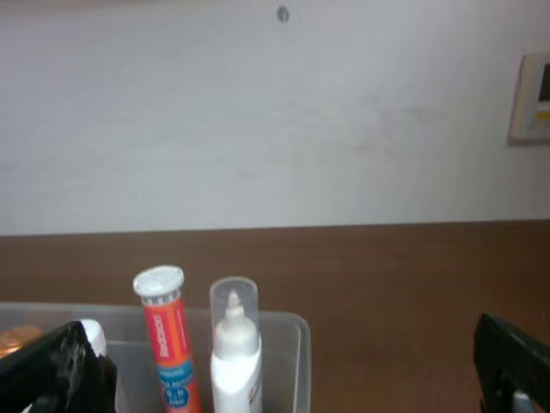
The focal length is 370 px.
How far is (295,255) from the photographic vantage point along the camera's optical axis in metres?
0.561

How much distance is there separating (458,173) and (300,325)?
458mm

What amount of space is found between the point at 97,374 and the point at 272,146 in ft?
1.752

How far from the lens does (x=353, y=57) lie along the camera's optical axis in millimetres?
546

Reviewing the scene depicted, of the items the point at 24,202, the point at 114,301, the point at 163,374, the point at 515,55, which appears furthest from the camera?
the point at 24,202

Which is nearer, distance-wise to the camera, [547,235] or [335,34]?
[335,34]

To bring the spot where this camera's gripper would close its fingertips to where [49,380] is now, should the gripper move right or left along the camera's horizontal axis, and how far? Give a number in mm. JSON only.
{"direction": "left", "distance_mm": 42}

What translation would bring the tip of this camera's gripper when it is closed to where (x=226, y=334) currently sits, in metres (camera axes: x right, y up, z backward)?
(-0.028, -0.045, -0.137)

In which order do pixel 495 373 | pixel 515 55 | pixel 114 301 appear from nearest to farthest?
pixel 495 373
pixel 114 301
pixel 515 55

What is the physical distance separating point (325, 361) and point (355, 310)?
0.291ft

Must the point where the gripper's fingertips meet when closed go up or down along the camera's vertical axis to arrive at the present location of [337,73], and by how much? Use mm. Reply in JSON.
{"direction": "up", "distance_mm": 232}

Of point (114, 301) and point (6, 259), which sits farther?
point (6, 259)

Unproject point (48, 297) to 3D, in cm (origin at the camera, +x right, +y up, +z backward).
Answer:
(-30.2, -12.2, -48.6)

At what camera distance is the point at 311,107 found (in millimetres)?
577

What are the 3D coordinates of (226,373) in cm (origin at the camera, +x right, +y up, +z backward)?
(-3.0, -10.3, -22.9)

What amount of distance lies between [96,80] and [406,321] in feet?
1.843

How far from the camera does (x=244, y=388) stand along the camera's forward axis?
0.742 feet

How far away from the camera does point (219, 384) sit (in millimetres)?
226

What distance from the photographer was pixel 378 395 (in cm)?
32.5

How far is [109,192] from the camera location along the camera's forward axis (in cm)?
65.2

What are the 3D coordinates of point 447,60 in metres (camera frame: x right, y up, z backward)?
(0.250, 0.212, -0.540)

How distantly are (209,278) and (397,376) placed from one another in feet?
0.895

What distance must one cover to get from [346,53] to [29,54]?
490mm

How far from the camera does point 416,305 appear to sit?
17.19 inches

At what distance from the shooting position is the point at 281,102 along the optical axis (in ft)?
1.893

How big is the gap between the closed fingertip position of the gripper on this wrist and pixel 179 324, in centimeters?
18.1

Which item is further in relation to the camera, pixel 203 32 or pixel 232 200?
pixel 232 200
